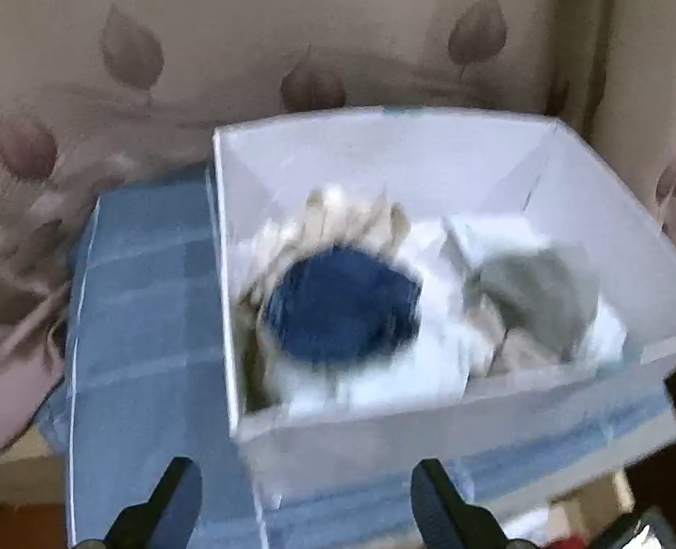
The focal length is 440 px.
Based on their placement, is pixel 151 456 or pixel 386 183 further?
pixel 386 183

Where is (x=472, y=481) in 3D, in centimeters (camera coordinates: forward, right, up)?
(24.3, 8.7, -12.6)

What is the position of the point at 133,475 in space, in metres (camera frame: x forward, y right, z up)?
(0.236, -0.132, -0.126)

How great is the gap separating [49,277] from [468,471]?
0.525m

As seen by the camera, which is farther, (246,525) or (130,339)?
(130,339)

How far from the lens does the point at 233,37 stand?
308 millimetres

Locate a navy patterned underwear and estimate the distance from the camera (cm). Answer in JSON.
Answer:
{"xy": [342, 313], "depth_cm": 21.7}

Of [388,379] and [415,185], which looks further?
[415,185]

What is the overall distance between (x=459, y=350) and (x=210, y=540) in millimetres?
183

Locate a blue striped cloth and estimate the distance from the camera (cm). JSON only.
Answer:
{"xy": [149, 356], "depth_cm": 29.8}

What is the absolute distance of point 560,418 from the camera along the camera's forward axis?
9.35 inches

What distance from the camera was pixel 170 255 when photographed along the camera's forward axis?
365 millimetres

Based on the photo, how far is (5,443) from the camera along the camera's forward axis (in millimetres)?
431

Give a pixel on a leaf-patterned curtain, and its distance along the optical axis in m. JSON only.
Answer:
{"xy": [100, 37], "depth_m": 0.280}

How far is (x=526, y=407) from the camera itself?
201 mm

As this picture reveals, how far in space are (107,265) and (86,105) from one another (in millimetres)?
158

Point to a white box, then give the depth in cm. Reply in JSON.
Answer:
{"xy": [460, 418], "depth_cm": 19.0}

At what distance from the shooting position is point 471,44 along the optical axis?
334 mm

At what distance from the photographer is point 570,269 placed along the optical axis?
0.255 meters

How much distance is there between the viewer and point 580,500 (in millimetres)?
356

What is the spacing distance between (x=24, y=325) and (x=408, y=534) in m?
0.540
